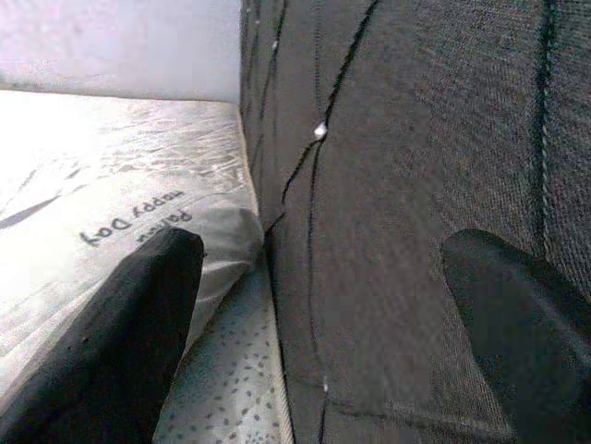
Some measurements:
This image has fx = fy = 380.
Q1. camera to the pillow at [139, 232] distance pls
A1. 458 mm

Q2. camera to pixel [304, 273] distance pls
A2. 381 mm

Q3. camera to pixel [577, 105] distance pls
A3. 97 mm

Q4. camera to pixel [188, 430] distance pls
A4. 421 mm

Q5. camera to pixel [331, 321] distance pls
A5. 292 mm

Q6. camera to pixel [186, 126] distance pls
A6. 1107 mm

